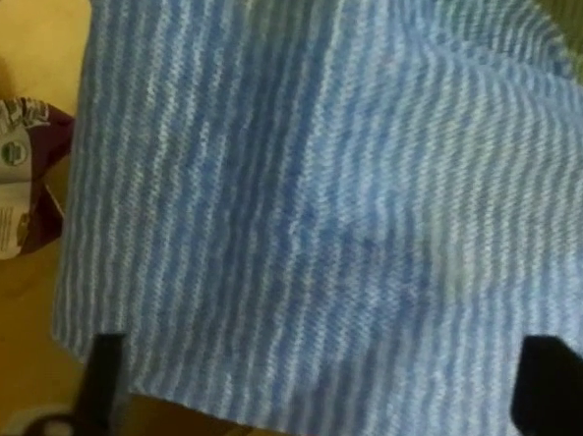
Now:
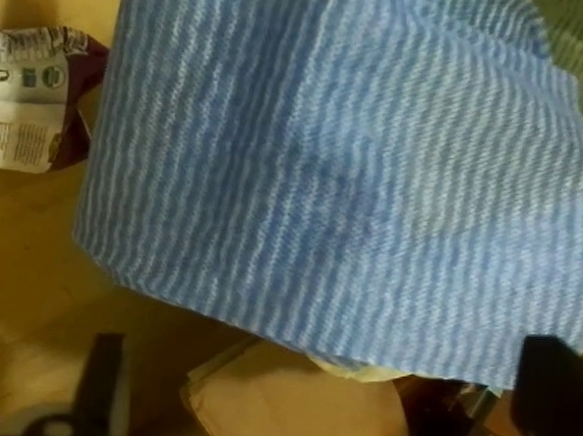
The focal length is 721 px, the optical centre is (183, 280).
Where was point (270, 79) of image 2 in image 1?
[271, 134]
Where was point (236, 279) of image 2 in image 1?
[254, 373]
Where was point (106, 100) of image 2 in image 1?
[77, 176]
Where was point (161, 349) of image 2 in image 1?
[160, 429]
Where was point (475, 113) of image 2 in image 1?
[512, 150]
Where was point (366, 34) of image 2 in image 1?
[380, 71]
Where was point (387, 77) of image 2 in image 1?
[409, 118]
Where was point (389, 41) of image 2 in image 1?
[408, 77]
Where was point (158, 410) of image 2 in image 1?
out of view
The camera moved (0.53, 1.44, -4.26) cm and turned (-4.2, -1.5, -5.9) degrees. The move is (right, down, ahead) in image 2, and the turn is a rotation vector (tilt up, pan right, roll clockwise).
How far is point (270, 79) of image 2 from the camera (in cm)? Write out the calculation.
In image 1: (271, 134)
Lens distortion: small
Without the rotation = (271, 134) rotated by (4.2, 1.5, 5.9) degrees = (310, 89)
Shift in x = 310 - 270 = 40 px
Pixels from centre = 310 - 183 = 127 px
Depth = (focal length * move right - pixels from centre * move ahead) / shift = (721 * 0.53 - 127 * (-4.26)) / 40 = (382.13 - (-541.02)) / 40 = 923.15 / 40 = 23.1 cm
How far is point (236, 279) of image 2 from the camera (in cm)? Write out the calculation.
In image 1: (254, 373)
Lens distortion: small
Without the rotation = (254, 373) rotated by (4.2, 1.5, 5.9) degrees = (265, 328)
Shift in y = 328 - 279 = 49 px
Pixels from centre = 328 - 280 = 48 px
Depth = (focal length * move down - pixels from centre * move ahead) / shift = (721 * 1.44 - 48 * (-4.26)) / 49 = (1038.24 - (-204.48)) / 49 = 1242.72 / 49 = 25.4 cm
